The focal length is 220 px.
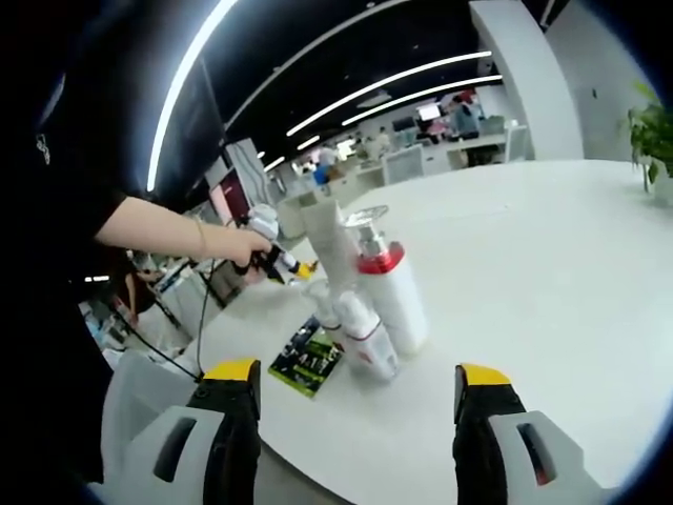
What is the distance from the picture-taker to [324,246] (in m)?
0.22

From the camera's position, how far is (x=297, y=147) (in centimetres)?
481.0

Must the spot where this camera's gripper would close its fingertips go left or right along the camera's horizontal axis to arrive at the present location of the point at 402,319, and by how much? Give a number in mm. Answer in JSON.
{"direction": "right", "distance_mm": 39}

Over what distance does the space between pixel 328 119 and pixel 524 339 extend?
18.434 ft

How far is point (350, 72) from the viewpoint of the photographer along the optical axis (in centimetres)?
294.7

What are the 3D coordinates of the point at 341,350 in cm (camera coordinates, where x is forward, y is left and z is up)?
(22.6, 0.9, -9.7)

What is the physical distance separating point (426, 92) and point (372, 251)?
5553 millimetres

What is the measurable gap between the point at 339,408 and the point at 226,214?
88.2 centimetres

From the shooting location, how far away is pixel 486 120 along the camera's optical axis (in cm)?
261.1

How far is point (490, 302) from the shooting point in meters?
0.24

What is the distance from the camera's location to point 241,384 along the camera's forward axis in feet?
0.25

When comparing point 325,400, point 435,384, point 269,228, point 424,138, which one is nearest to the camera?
point 435,384

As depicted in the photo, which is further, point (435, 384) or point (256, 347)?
point (256, 347)

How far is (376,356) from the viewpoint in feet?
0.62

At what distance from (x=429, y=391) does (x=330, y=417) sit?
0.355 ft

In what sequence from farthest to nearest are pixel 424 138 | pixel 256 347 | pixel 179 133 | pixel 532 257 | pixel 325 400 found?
pixel 424 138 → pixel 179 133 → pixel 256 347 → pixel 532 257 → pixel 325 400

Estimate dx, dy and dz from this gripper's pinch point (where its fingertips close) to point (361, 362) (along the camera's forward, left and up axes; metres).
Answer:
(0.080, 0.000, -0.047)

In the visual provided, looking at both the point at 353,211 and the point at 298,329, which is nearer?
the point at 298,329

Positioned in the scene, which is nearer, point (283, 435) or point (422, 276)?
point (283, 435)

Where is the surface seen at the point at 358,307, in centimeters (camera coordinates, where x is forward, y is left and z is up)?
(17.6, -0.7, -3.7)

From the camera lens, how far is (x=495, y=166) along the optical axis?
0.76 meters

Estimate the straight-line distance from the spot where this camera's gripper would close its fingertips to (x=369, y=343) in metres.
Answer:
0.06

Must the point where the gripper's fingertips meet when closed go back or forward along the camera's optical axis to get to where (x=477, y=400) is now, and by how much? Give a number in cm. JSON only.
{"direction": "back", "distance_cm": 6.3}

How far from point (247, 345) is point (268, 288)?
22.2 centimetres

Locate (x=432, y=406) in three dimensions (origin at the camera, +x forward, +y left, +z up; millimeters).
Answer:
(167, -79, -138)

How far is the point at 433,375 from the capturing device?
0.20m

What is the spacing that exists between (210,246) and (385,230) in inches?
17.16
